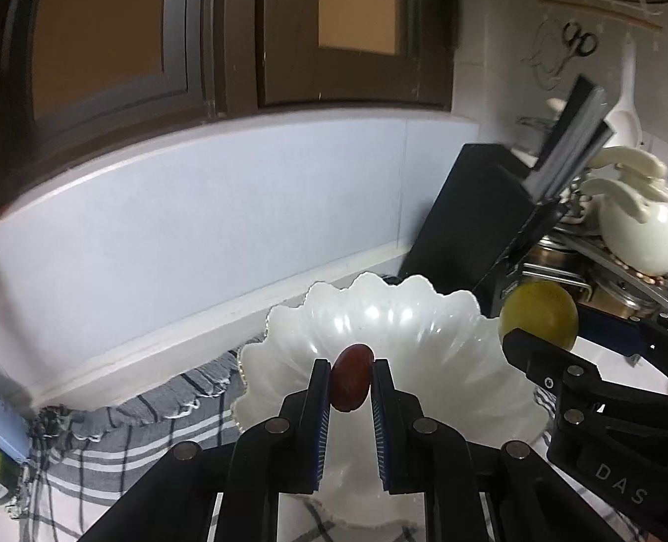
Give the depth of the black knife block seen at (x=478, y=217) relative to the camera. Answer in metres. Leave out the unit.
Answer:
0.295
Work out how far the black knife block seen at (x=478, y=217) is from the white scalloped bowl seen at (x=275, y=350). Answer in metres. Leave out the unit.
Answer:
0.252
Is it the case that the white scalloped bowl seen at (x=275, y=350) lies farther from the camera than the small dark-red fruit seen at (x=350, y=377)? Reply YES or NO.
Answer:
YES.
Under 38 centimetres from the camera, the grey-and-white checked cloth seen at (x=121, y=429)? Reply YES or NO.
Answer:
YES.
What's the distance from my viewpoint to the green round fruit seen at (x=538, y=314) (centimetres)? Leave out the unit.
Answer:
12.0
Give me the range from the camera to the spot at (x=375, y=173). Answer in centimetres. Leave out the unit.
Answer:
37.4
